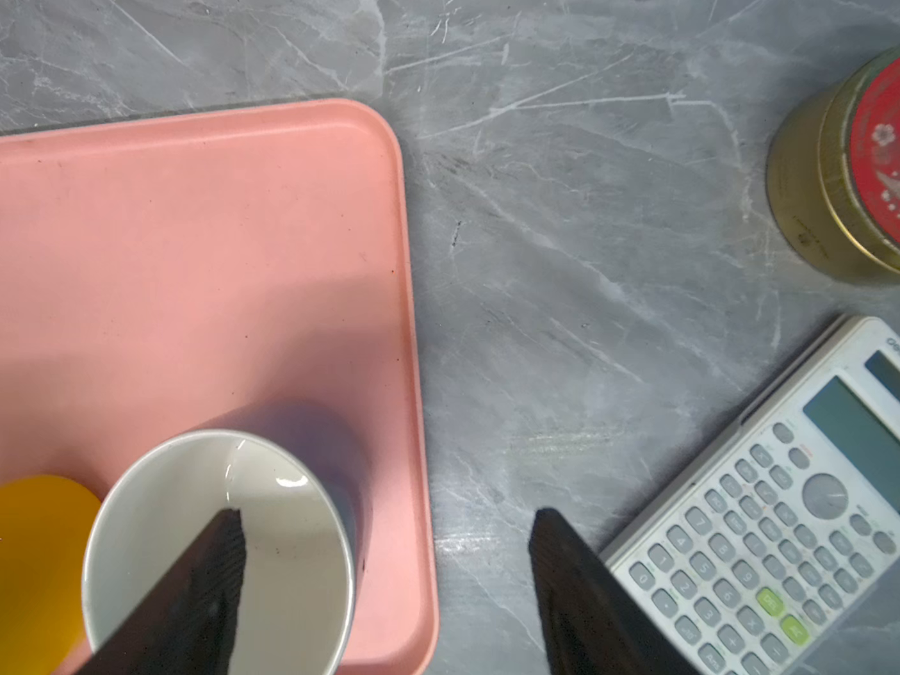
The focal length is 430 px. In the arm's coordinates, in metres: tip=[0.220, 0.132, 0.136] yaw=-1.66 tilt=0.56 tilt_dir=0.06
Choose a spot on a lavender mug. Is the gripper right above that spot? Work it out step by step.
Lavender mug: pixel (300, 553)
Where the gripper would land: (412, 418)
Error right in the image ≈ -0.054 m
Error up in the image ≈ -0.060 m
Image right, in the arm's axes = (cos(yaw), sin(yaw)) = (cos(-1.66), sin(-1.66)) = (-0.089, -0.996)
Image up, in the arm's axes = (-sin(yaw), cos(yaw)) = (0.996, -0.089)
Move = error right × image right + error up × image up = -0.054 × (-0.089, -0.996) + (-0.060) × (0.996, -0.089) = (-0.055, 0.059) m
New position = tip + move = (0.220, 0.132) + (-0.055, 0.059) = (0.165, 0.191) m
Distance to move = √((-0.055)² + 0.059²) = 0.081 m
Lined up (within 0.02 m)? 0.081 ≥ 0.02, so no
